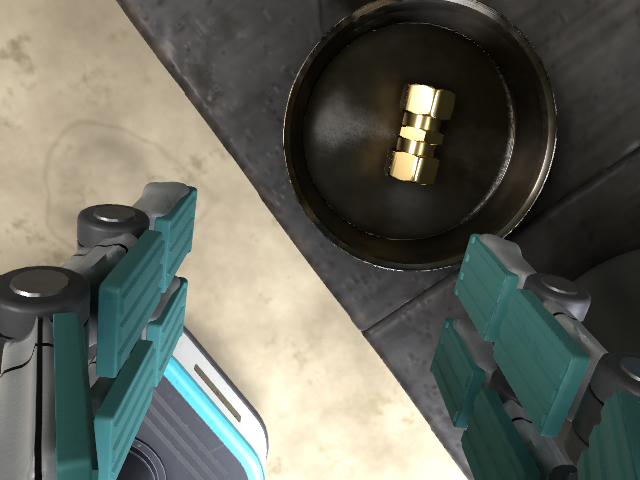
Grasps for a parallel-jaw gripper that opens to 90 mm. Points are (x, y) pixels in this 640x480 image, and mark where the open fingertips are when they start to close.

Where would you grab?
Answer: [[373, 125], [456, 142]]

